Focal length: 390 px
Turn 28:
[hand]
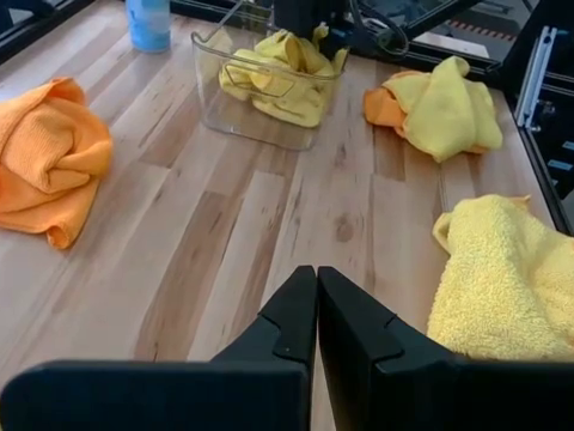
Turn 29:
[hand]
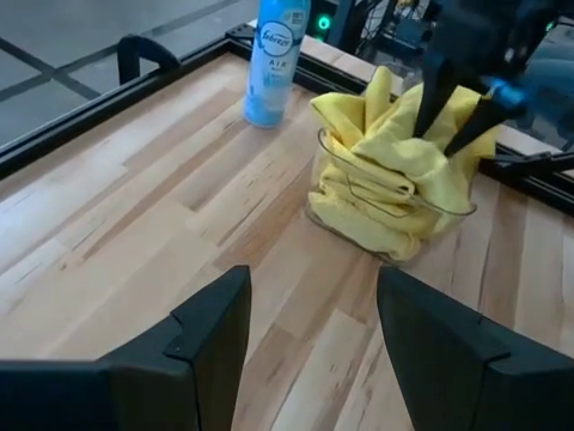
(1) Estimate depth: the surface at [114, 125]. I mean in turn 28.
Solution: 18.1in from the camera.
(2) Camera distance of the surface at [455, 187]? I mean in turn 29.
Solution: That's 14.4in.
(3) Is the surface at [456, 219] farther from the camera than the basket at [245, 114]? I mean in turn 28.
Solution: no
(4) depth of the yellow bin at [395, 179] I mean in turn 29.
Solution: About 14.6in from the camera.
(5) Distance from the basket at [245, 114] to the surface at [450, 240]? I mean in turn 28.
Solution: Roughly 11.3in in a straight line.
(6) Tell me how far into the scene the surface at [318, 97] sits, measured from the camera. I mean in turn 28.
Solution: Close to 18.7in.
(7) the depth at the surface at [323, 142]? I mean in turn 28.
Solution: The depth is 19.7in.
